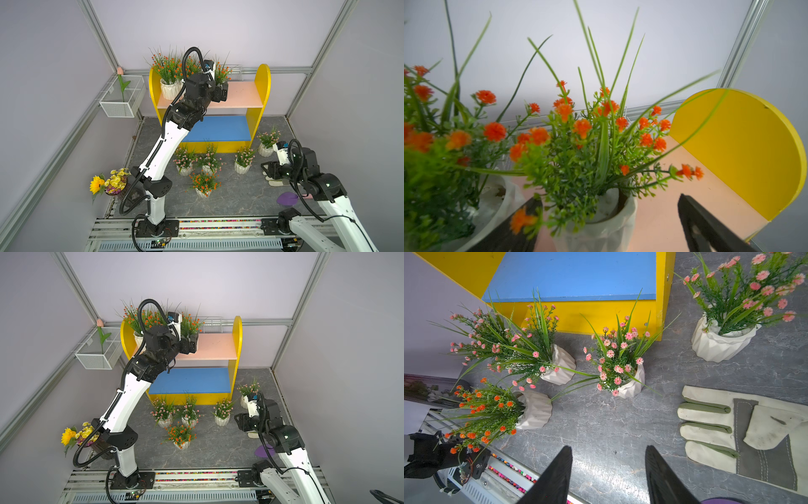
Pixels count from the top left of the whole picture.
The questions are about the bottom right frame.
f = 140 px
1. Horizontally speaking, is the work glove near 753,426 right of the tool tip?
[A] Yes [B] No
[A]
